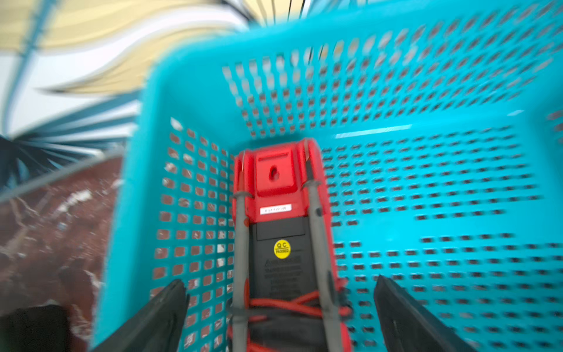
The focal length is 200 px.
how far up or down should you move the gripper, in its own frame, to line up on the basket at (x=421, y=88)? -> 7.3cm up
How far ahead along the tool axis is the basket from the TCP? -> approx. 12.2cm
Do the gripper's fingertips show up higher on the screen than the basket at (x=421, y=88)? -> no
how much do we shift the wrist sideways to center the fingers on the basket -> 12.2cm right
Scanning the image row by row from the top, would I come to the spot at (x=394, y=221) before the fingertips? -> yes
